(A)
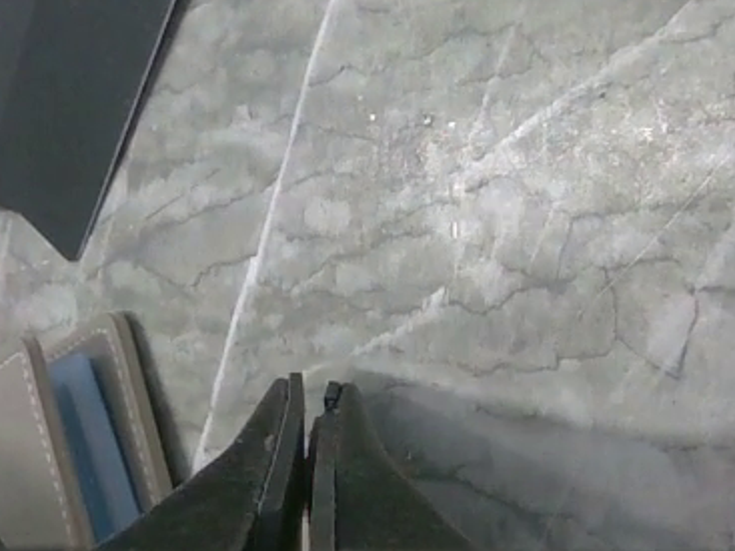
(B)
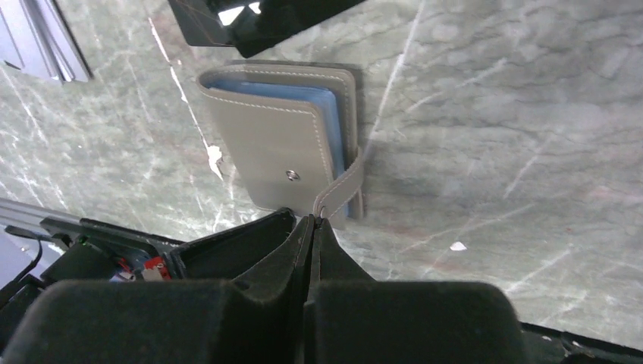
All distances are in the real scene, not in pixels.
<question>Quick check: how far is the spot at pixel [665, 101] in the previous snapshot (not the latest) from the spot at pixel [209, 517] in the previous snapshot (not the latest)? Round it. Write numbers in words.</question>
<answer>three inches</answer>
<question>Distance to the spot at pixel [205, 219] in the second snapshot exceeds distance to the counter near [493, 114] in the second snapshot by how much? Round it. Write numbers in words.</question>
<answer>six inches</answer>
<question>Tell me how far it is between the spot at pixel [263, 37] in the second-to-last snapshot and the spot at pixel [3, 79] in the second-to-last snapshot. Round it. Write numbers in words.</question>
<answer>three inches</answer>
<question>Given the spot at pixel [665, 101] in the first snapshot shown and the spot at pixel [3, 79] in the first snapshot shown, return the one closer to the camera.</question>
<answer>the spot at pixel [665, 101] in the first snapshot shown</answer>
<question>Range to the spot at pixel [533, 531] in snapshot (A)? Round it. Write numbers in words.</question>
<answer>five inches</answer>
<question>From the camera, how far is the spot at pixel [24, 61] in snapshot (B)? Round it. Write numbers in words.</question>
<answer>nine inches</answer>
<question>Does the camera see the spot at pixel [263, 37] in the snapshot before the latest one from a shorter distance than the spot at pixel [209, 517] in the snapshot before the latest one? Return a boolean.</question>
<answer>false</answer>
